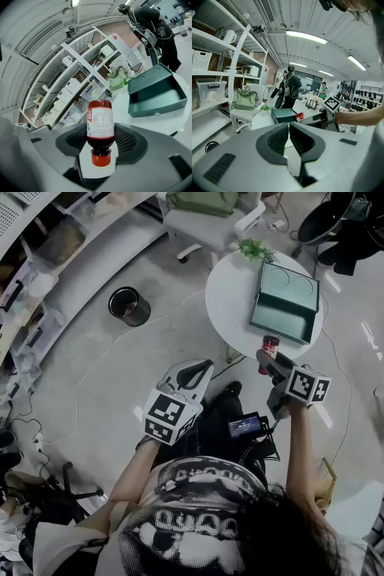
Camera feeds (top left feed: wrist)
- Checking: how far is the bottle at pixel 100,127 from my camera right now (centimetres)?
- 8.9 centimetres or so.
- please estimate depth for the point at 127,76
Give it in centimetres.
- About 86.4 centimetres from the camera.
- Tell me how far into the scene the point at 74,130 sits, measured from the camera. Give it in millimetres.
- I'd say 72 millimetres.
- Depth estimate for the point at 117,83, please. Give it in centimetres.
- 98.3 centimetres, roughly.
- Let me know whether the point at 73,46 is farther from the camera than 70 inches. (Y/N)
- N
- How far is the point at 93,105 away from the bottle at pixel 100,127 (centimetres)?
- About 3.9 centimetres, straight-line.
